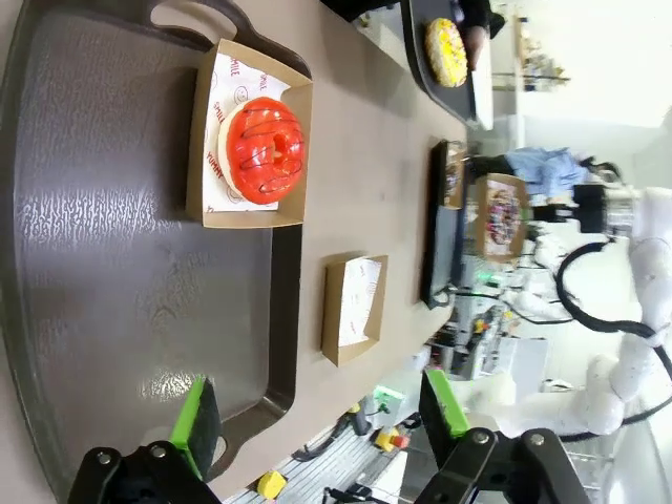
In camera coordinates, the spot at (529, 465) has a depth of 80 millimetres.
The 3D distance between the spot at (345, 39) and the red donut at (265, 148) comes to 282 millimetres.
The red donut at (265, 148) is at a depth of 302 millimetres.
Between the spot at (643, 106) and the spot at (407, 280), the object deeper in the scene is the spot at (643, 106).
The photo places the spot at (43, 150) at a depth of 184 millimetres.
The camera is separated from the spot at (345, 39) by 469 millimetres.
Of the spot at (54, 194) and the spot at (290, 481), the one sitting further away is the spot at (290, 481).
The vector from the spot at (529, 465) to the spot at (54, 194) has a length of 274 millimetres.
